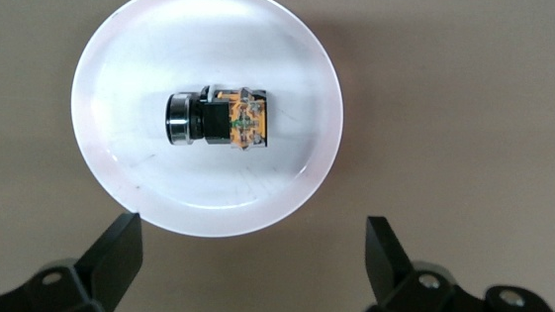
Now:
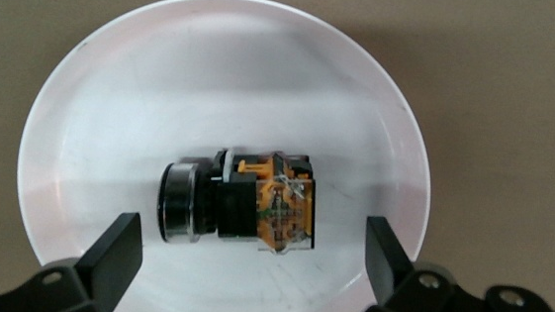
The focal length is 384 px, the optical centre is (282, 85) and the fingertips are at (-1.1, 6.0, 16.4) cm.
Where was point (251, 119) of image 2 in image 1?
[227, 66]
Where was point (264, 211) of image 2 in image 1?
[234, 121]
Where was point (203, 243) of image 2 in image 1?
[195, 145]
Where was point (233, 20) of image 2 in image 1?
out of view
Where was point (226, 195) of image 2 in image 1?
[209, 110]
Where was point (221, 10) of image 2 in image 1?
out of view
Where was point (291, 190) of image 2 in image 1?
[251, 108]
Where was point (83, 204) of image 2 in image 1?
[113, 125]
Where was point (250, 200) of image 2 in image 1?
[225, 114]
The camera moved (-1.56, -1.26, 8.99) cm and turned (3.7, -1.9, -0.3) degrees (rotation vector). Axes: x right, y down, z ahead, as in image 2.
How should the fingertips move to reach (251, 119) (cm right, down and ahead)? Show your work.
Same point in image 1: (227, 66)
Lens distortion: small
With the camera's turn undone = (227, 66) rotated by (-3.7, 1.9, 0.3) degrees = (240, 91)
Disparity in y = 91 - 119 = -28 px
Pixels from centre = 91 - 85 = 6 px
Depth = (focal length * move down - pixels from centre * move ahead) / disparity = (384 * (-1.26) - 6 * 8.99) / (-28) = (-483.84 - 53.94) / (-28) = -537.78 / (-28) = 19.2 cm
Right of the camera = (x - centre x) * depth / focal length = (251 - 282) * 19.2 / 384 = -1.5 cm
Down from the camera = (y - centre y) * depth / focal length = (119 - 85) * 19.2 / 384 = 1.7 cm
From the fingertips = (right, down, depth) - fingertips = (-1.5, 1.7, 19.2) - (-1.1, 6.0, 16.4) = (-0.4, -4.3, 2.8) cm
Would the fingertips close on that exact spot? no
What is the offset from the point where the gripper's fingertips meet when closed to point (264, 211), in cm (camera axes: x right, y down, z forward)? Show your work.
Same point in image 1: (234, 121)
Lens distortion: small
With the camera's turn undone = (234, 121) rotated by (-3.7, 1.9, 0.3) degrees = (246, 146)
Disparity in y = 146 - 211 = -65 px
Pixels from centre = 146 - 85 = 61 px
Depth = (focal length * move down - pixels from centre * move ahead) / disparity = (384 * (-1.26) - 61 * 8.99) / (-65) = (-483.84 - 548.39) / (-65) = -1032.23 / (-65) = 15.9 cm
Right of the camera = (x - centre x) * depth / focal length = (264 - 282) * 15.9 / 384 = -0.7 cm
Down from the camera = (y - centre y) * depth / focal length = (211 - 85) * 15.9 / 384 = 5.2 cm
From the fingertips = (right, down, depth) - fingertips = (-0.7, 5.2, 15.9) - (-1.1, 6.0, 16.4) = (0.4, -0.8, -0.5) cm
Would the fingertips close on that exact spot? yes
